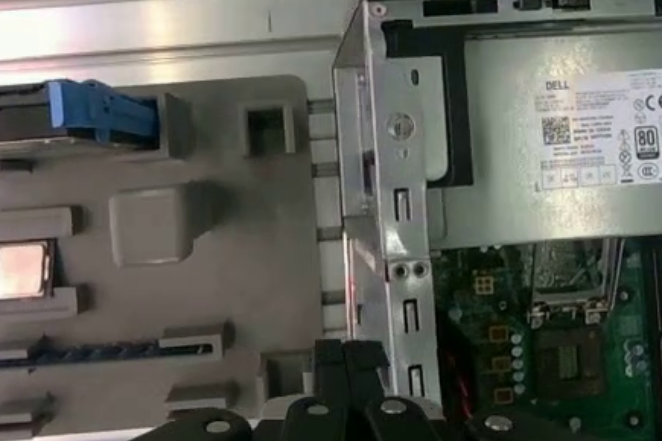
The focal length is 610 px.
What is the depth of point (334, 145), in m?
0.380
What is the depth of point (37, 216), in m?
0.355
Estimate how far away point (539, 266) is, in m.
0.359
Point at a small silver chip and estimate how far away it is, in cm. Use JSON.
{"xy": [20, 265], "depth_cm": 35.6}
